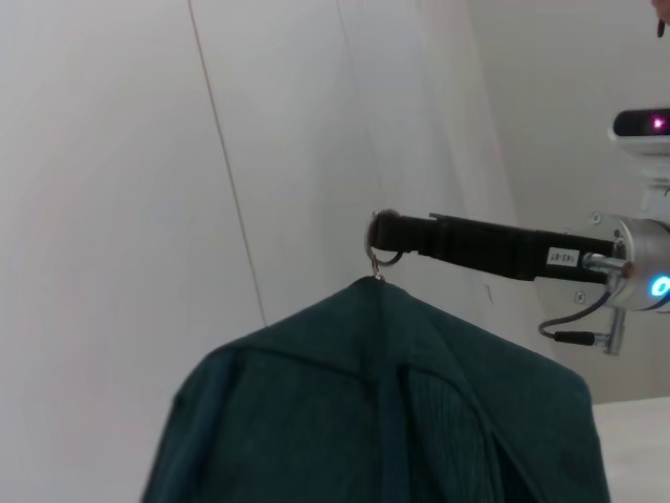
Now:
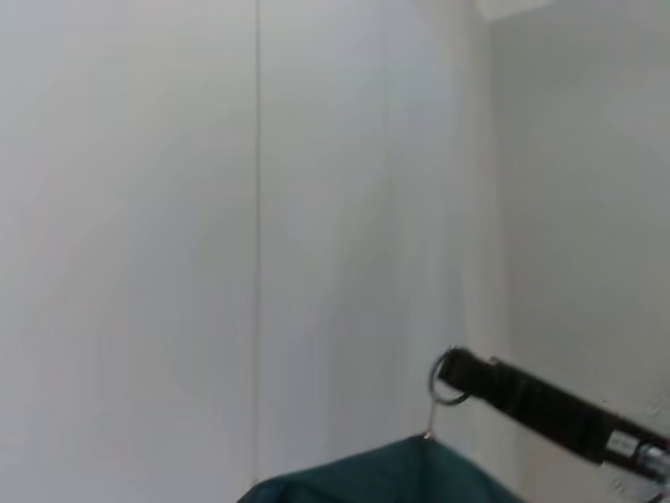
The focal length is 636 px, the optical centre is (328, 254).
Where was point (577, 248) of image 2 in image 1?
[563, 89]
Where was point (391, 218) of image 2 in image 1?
[361, 95]
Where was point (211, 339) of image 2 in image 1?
[195, 245]
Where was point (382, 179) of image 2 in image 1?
[344, 56]
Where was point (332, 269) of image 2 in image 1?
[307, 158]
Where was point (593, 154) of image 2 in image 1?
out of view
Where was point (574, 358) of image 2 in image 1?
[576, 200]
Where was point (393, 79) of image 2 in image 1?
out of view
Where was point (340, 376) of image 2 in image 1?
[337, 260]
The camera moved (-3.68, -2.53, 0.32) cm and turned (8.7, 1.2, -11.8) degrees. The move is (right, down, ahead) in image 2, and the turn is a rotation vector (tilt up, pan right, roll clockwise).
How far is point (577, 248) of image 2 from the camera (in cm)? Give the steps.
Match in image 1: (563, 89)
Lens distortion: small
With the camera's turn undone = (563, 89) rotated by (-8.7, -1.2, 11.8) degrees = (561, 237)
Parallax in x = 561 − 577 = -16 px
Pixels from centre = 561 − 328 = 233 px
Depth = (focal length × move right − pixels from centre × move ahead) / parallax = (636 × (-3.68) − 233 × 0.32) / (-16) = (-2340.48 − 74.56) / (-16) = -2415.04 / (-16) = 150.9 cm
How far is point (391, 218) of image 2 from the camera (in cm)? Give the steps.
Match in image 1: (361, 95)
Lens distortion: small
With the camera's turn undone = (361, 95) rotated by (-8.7, -1.2, 11.8) degrees = (368, 202)
Parallax in x = 368 − 391 = -23 px
Pixels from centre = 368 − 328 = 40 px
Depth = (focal length × move right − pixels from centre × move ahead) / parallax = (636 × (-3.68) − 40 × 0.32) / (-23) = (-2340.48 − 12.8) / (-23) = -2353.28 / (-23) = 102.3 cm
